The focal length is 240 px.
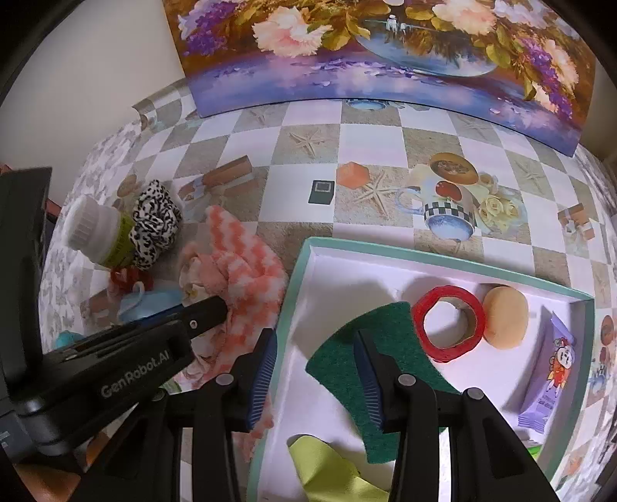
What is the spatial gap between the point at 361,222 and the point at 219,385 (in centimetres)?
15.8

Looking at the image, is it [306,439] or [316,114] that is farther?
[316,114]

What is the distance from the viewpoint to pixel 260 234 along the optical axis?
0.20 metres

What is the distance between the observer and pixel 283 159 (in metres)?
0.22

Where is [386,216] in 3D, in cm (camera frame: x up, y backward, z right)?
(4.6, -18.5, 6.1)

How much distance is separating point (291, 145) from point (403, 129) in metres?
0.12

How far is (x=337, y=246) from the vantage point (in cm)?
15.9

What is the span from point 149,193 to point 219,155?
0.10m

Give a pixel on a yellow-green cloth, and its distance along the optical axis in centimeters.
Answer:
[327, 471], 12.5 centimeters

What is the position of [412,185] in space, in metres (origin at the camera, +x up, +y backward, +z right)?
(0.077, -0.188, 0.089)

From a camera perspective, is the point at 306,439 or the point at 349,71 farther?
the point at 349,71

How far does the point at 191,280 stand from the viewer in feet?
0.50

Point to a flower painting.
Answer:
[385, 50]

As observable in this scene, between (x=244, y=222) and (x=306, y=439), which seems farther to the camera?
(x=244, y=222)

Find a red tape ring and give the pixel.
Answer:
(447, 324)

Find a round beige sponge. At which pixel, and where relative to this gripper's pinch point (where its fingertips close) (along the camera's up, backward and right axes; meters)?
(505, 320), offset (0.000, -0.001, 0.143)

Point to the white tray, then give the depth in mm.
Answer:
(304, 262), 159 mm

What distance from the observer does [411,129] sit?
205 millimetres

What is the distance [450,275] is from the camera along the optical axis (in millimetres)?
158

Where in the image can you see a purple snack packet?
(547, 370)

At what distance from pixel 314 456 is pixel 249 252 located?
0.536 ft

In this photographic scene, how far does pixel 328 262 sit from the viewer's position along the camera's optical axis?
0.18m

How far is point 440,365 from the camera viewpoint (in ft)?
0.48
